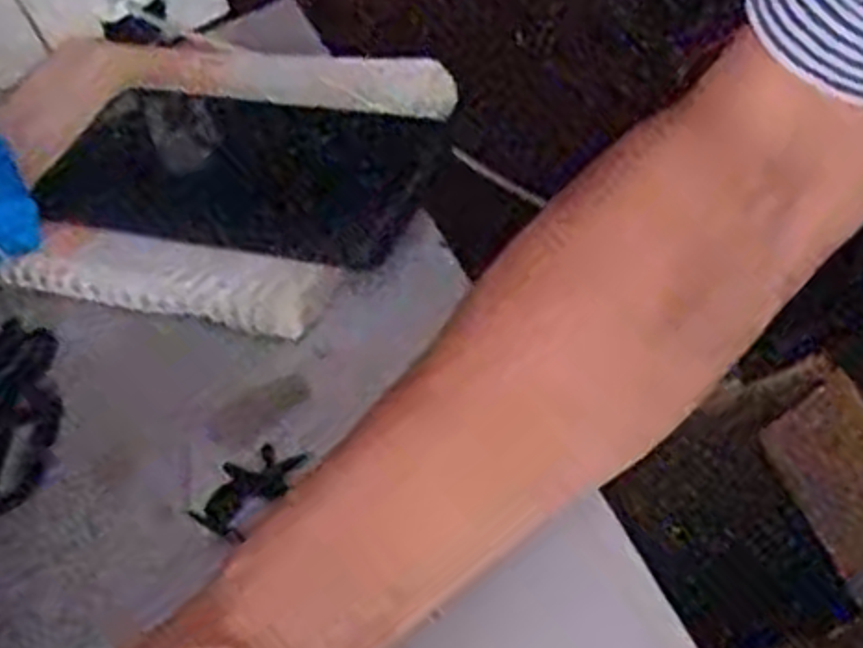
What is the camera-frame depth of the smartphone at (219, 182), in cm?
49.9
